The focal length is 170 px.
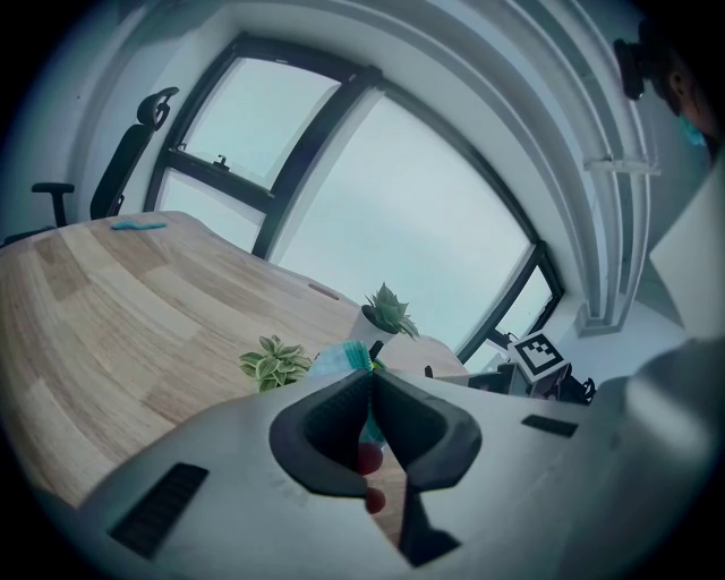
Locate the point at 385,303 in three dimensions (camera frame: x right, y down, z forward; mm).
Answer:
(46, 35, 400)

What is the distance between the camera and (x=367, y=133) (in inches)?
27.65

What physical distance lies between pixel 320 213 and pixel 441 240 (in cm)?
71.5

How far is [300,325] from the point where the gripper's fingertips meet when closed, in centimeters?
30.8

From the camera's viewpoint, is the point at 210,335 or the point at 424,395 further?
the point at 210,335

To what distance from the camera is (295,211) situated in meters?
0.81

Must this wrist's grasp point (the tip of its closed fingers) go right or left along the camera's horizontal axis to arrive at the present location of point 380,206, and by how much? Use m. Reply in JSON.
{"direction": "right", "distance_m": 0.065}

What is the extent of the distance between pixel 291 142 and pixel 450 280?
1223 mm

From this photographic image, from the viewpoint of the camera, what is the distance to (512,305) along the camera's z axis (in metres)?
1.22

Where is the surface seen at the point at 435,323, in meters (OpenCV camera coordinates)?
(0.511, 0.261, 1.196)

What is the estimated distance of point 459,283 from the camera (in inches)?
43.17

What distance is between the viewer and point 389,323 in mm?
369

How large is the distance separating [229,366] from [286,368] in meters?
0.11

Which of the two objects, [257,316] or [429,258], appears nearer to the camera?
[257,316]

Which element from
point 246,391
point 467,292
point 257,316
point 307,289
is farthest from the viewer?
point 467,292

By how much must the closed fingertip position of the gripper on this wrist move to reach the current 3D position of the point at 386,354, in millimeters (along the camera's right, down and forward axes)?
(50, 133, 352)

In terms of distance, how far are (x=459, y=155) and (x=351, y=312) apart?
1066 mm

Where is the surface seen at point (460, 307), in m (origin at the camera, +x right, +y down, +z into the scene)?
(0.702, 0.146, 1.177)

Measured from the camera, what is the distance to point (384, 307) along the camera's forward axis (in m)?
0.38

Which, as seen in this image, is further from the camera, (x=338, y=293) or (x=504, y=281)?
(x=504, y=281)

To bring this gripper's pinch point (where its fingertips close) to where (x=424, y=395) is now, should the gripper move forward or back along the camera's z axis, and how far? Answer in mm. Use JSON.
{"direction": "back", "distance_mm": 40}

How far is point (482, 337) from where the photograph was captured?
120.7 centimetres

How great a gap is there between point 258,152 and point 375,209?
2.259 ft

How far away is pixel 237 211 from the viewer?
71.7 centimetres

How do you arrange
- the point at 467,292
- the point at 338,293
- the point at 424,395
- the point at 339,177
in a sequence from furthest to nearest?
1. the point at 467,292
2. the point at 339,177
3. the point at 338,293
4. the point at 424,395

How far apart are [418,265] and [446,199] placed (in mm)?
428

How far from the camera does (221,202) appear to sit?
2.248 ft
